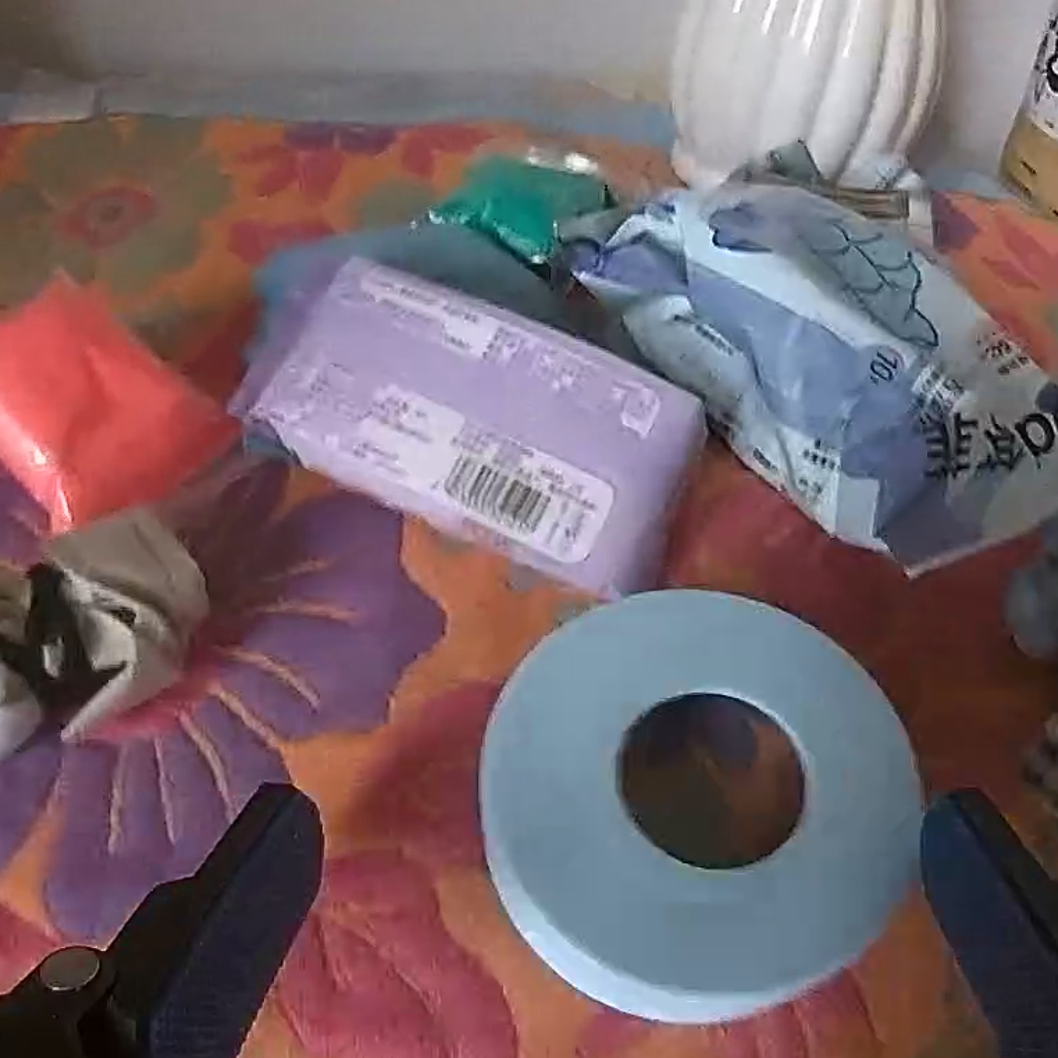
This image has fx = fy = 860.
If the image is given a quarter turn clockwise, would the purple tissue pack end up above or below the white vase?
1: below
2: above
2
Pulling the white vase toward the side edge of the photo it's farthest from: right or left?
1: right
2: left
2
